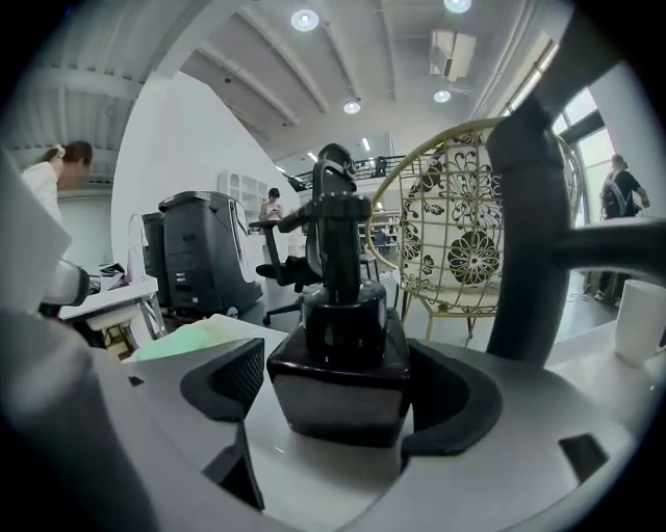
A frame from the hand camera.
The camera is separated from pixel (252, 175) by 279.3cm.
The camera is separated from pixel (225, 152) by 212.8cm.
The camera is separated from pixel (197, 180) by 171.7cm.
